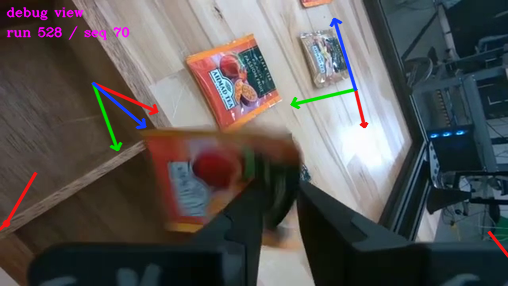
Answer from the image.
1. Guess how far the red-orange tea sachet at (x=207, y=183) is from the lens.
0.114 m
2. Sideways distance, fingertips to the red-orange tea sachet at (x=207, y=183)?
0.031 m to the left
